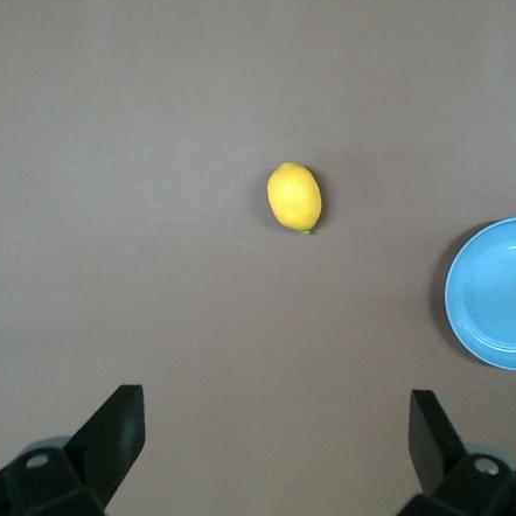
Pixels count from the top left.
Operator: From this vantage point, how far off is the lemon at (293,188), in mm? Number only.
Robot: 546
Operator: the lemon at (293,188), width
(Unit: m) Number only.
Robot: 0.063
